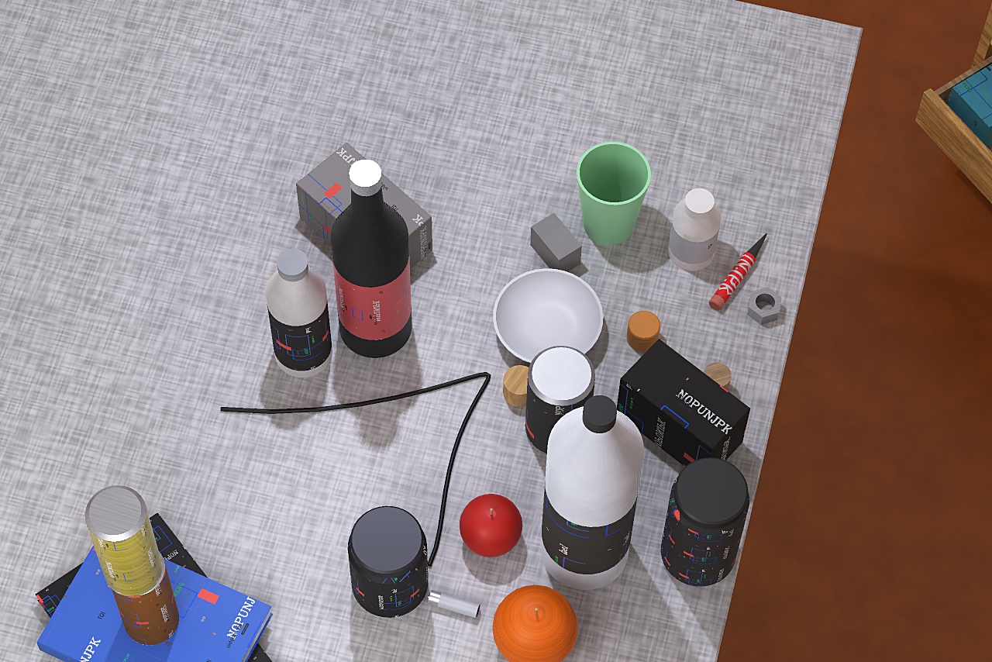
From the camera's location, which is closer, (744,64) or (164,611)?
(164,611)

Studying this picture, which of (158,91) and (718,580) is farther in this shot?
(158,91)

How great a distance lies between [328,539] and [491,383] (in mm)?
239

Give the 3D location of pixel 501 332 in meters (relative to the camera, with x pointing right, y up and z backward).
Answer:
(0.006, -0.002, -2.517)

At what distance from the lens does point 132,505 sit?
2.11 m

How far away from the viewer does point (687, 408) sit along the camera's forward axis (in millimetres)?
2410

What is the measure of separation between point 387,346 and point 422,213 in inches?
5.63

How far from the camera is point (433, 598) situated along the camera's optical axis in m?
2.38

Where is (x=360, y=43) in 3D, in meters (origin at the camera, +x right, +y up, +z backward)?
(-0.150, 0.319, -2.708)

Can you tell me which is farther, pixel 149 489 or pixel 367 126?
pixel 367 126

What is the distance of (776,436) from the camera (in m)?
3.34

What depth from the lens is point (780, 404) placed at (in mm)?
3366

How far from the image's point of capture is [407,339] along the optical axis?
253.0 cm

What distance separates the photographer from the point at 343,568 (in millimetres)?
2412

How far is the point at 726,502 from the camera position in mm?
2283

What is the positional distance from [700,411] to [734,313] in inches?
7.08

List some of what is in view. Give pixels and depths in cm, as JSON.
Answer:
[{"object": "block", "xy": [556, 244], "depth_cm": 254.5}, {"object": "cylinder", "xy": [642, 330], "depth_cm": 250.9}]

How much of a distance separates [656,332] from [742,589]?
2.690ft
